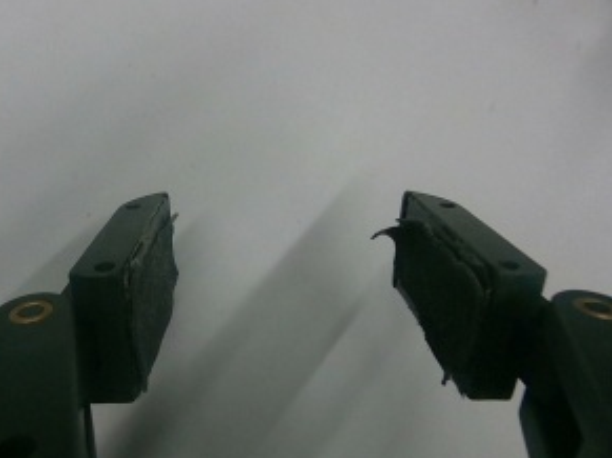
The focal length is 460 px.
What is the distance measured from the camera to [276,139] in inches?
5.03

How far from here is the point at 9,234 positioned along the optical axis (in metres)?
0.10

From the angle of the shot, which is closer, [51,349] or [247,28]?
[51,349]

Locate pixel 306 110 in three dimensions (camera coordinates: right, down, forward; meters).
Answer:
(0.000, -0.034, 0.134)

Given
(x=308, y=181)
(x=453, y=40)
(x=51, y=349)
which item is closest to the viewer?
(x=51, y=349)

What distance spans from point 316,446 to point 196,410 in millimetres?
29

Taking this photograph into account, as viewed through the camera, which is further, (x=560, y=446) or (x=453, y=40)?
(x=453, y=40)

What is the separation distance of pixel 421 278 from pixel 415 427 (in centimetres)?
4.3

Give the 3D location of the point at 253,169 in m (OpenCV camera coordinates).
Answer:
(-0.014, -0.016, 0.123)

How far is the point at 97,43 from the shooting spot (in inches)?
4.72

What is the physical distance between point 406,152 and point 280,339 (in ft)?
0.22

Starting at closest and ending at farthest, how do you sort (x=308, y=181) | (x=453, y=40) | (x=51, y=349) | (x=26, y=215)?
1. (x=51, y=349)
2. (x=26, y=215)
3. (x=308, y=181)
4. (x=453, y=40)

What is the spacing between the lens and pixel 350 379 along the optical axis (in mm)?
114

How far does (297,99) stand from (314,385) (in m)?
0.08

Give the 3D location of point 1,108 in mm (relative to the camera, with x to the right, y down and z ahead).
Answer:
(-76, -30, 106)

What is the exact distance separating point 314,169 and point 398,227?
30 mm

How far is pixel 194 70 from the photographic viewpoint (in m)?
0.13

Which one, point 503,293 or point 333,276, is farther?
point 333,276

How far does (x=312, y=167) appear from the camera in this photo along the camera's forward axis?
12.8 cm

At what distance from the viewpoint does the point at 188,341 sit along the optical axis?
10.4 cm

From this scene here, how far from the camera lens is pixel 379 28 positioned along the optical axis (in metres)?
0.15

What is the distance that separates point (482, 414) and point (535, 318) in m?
0.06

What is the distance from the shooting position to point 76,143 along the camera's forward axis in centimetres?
11.0
